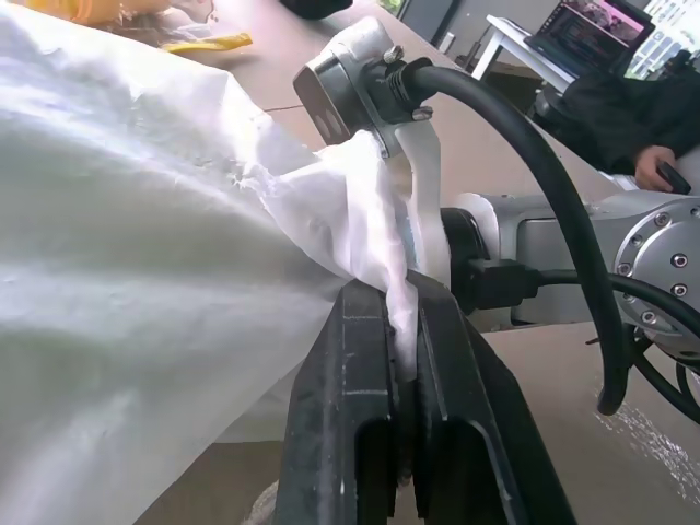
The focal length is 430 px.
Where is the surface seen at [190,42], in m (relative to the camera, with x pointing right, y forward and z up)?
(-0.119, 0.319, 0.166)

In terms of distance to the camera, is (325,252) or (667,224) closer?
(325,252)

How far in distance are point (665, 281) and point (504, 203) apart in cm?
6.8

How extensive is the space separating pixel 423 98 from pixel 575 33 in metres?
1.629

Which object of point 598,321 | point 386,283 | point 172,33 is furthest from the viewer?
point 172,33

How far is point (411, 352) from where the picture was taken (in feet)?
0.227

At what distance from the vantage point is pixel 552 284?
0.156 metres

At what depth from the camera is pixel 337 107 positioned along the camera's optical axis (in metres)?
0.136

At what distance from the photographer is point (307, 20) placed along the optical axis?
491 millimetres

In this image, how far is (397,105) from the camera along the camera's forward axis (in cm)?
13.8

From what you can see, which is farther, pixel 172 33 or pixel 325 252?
pixel 172 33

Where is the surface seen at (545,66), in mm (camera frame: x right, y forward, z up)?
(596, 1314, 610)

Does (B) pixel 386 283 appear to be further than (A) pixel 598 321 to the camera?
No

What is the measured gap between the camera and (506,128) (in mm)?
107

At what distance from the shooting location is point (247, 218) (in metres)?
0.096

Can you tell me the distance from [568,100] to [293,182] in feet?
3.884

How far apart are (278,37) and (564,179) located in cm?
39.3

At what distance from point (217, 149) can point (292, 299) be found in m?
0.040

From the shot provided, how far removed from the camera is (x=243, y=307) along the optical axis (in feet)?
0.306

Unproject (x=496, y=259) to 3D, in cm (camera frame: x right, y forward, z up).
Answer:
(5.1, 15.3, 0.2)

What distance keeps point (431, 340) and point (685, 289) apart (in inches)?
5.73

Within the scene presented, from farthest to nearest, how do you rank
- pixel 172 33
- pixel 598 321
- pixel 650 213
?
pixel 172 33 > pixel 650 213 > pixel 598 321

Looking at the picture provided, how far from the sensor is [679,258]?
0.161m
